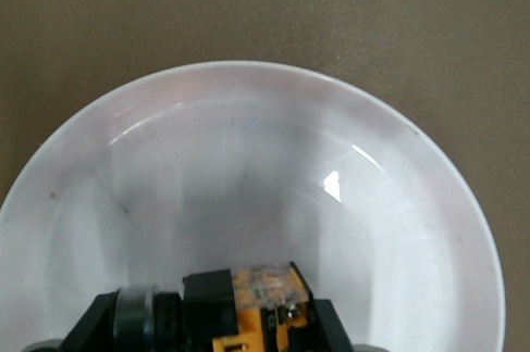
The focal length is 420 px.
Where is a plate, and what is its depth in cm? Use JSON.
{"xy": [204, 166], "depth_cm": 15.8}
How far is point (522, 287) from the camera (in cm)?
16.4
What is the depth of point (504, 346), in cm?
16.7
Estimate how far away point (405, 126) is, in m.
0.138
